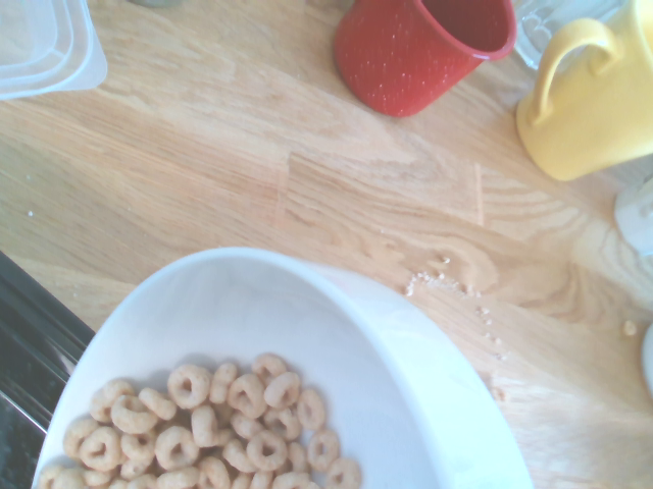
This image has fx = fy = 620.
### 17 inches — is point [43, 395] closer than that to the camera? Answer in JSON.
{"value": true}

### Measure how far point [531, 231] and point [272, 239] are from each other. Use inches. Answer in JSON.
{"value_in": 8.4}

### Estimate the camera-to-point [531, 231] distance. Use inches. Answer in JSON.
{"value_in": 17.3}

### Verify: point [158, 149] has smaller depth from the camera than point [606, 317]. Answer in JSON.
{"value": true}

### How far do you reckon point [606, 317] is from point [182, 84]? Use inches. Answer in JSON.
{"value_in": 13.3}

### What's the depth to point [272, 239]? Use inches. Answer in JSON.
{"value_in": 12.4}

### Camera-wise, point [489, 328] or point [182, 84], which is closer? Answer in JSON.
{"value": "point [182, 84]"}

